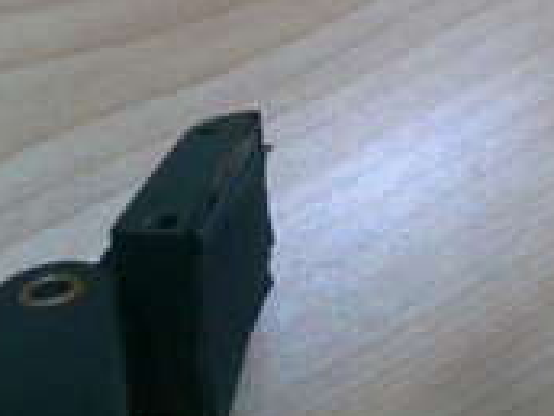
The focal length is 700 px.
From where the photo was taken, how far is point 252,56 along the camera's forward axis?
145 mm

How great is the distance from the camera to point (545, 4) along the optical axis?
0.162m

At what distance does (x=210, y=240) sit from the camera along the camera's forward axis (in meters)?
0.080

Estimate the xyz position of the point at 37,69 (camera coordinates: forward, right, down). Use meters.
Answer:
(0.138, -0.044, -0.026)

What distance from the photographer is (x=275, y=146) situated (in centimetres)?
13.7

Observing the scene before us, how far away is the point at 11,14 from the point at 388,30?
0.247ft

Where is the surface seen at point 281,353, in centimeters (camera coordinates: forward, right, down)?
(12.1, 0.1, 2.4)

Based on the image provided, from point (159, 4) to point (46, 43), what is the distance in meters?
0.023

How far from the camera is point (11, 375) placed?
0.217ft

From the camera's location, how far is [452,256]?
13.1cm

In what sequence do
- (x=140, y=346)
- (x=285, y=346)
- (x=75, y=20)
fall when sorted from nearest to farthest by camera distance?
(x=140, y=346) → (x=285, y=346) → (x=75, y=20)

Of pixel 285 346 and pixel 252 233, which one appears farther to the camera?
pixel 285 346

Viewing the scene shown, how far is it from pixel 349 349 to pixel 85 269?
56mm

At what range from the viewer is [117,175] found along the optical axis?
131 mm

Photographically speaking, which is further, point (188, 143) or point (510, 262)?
point (510, 262)

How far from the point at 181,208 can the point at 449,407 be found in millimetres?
66

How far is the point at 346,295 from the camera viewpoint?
12.6cm

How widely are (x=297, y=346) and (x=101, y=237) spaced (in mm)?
38

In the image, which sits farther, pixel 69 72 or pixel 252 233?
pixel 69 72

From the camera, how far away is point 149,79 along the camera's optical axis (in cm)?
14.0

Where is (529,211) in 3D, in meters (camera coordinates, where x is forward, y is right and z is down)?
(0.137, 0.052, 0.001)

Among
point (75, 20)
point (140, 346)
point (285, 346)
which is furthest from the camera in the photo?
point (75, 20)
